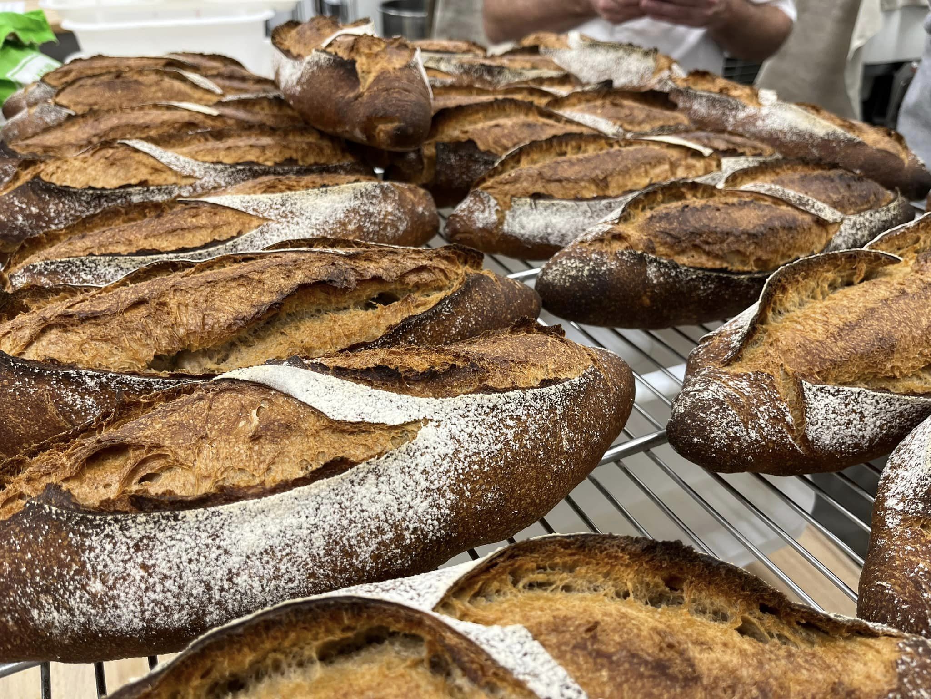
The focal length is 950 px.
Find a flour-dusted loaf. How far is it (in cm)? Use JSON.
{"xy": [565, 190], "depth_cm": 78.0}
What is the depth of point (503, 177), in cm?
78.9
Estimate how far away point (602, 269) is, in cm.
70.1
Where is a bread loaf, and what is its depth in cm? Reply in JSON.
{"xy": [710, 245], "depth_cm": 71.1}
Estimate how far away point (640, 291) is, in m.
0.704
